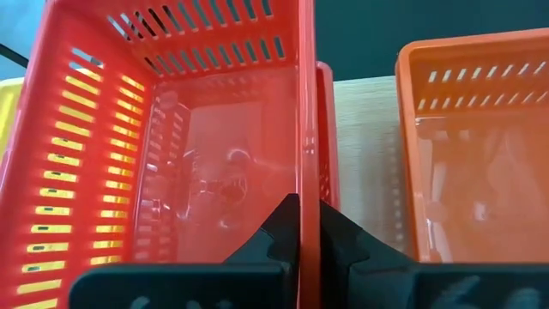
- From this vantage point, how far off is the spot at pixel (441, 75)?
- 6.0 inches
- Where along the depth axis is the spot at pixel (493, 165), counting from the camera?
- 6.6 inches
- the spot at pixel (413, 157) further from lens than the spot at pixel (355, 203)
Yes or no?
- no
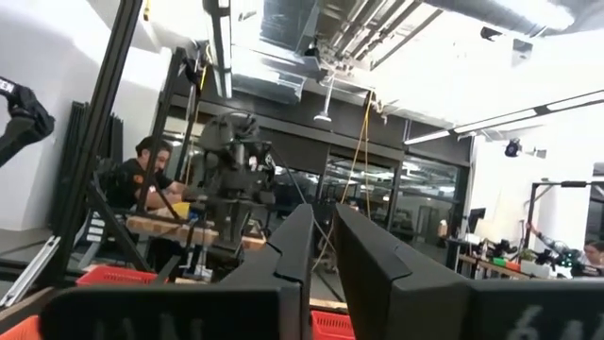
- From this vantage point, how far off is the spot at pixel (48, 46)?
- 131.3 inches
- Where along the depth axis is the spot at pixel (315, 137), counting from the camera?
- 202.0 inches
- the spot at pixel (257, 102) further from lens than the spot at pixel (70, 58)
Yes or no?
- yes
